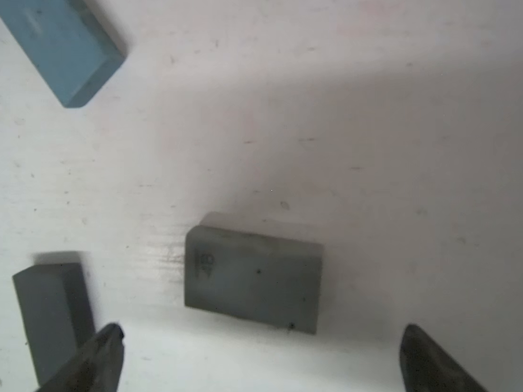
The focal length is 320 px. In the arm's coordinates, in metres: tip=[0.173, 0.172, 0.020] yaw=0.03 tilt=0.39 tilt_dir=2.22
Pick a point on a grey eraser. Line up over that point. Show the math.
Grey eraser: pixel (254, 278)
Where the gripper would land: (263, 328)
Gap right in the picture ≈ -0.003 m
Gap up in the picture ≈ 0.016 m
Picture right, in the arm's axes = (cos(yaw), sin(yaw)) = (cos(0.03), sin(0.03)) = (1.000, 0.030)
Picture up, in the arm's axes = (-sin(yaw), cos(yaw)) = (-0.030, 1.000)
Move = gap right * picture right + gap up * picture up = -0.003 * (1.000, 0.030) + 0.016 * (-0.030, 1.000) = (-0.003, 0.016) m
Target = tip + move = (0.173, 0.172) + (-0.003, 0.016) = (0.170, 0.188) m
Distance to move = sqrt((-0.003)^2 + 0.016^2) = 0.016 m
Already lined up (within 0.02 m)? 0.016 < 0.02, so yes
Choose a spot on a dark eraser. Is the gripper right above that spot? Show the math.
Dark eraser: pixel (52, 311)
Where the gripper would land: (263, 328)
Gap right in the picture ≈ -0.081 m
Gap up in the picture ≈ -0.006 m (measured parallel to the ground, though from here the point appears above the landing spot)
Picture right, in the arm's axes = (cos(yaw), sin(yaw)) = (cos(0.03), sin(0.03)) = (1.000, 0.030)
Picture up, in the arm's axes = (-sin(yaw), cos(yaw)) = (-0.030, 1.000)
Move = gap right * picture right + gap up * picture up = -0.081 * (1.000, 0.030) + (-0.006) * (-0.030, 1.000) = (-0.081, -0.008) m
Target = tip + move = (0.173, 0.172) + (-0.081, -0.008) = (0.092, 0.164) m
Distance to move = sqrt((-0.081)^2 + (-0.008)^2) = 0.081 m
Lined up (within 0.02 m)? 0.081 >= 0.02, so no
